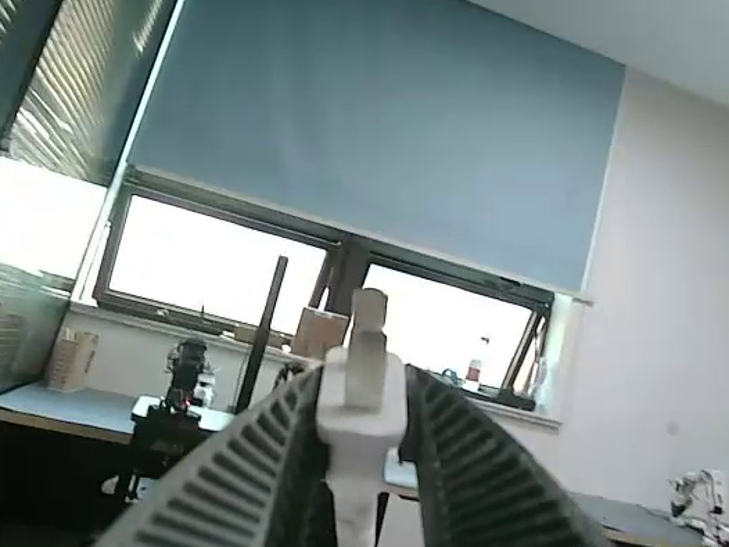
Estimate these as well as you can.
1. What's the depth to the white two-prong plug near <358, 395>, in feet?
0.4ft.
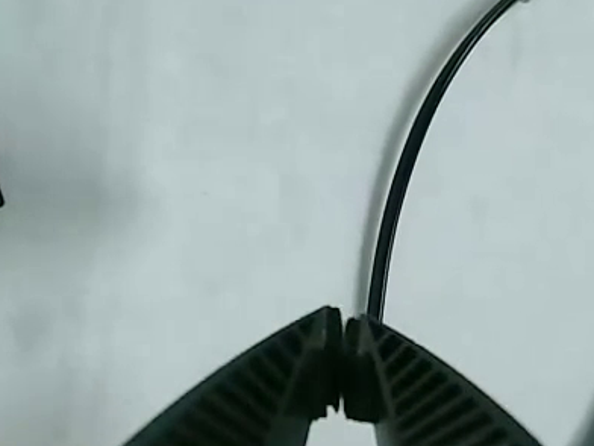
2. What's the depth to the table near <156, 65>, in feet?
0.5ft.
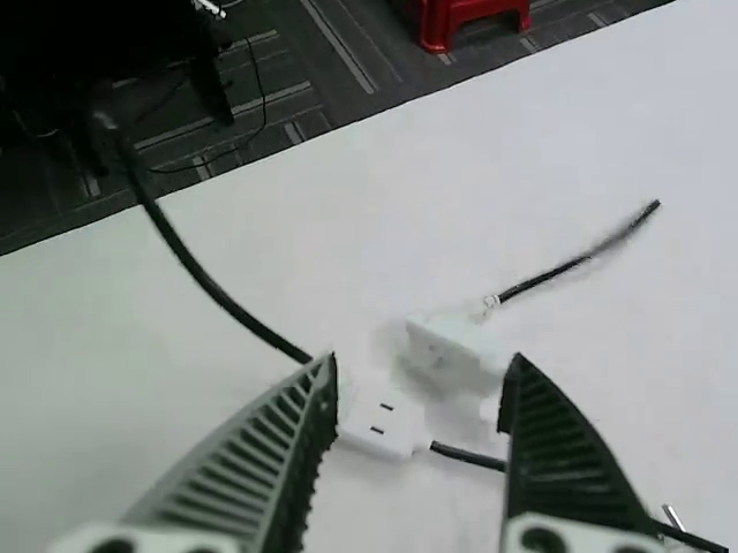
3. What's the depth to the thin black lead near <464, 456>, in feet?
0.8ft.
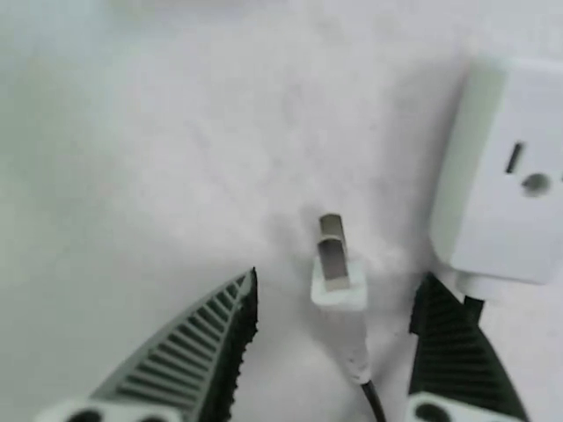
4. What's the depth to the white outlet socket near <508, 184>, in feet?
0.3ft.
